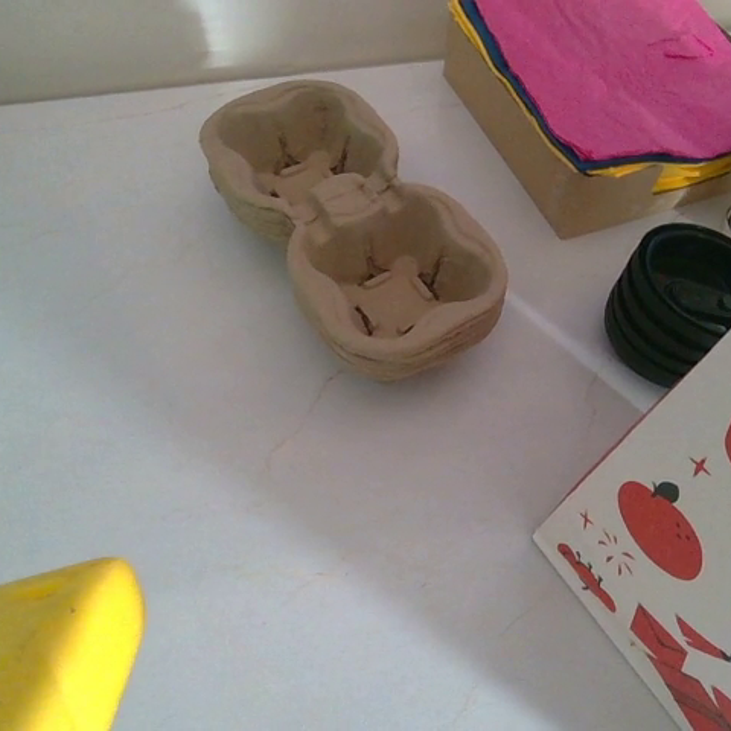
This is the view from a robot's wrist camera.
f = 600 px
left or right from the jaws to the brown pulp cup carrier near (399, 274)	Left.
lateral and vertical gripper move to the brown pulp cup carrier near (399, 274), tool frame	Left: 0.02 meters and down: 0.04 meters.
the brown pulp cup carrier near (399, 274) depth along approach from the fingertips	0.28 meters.
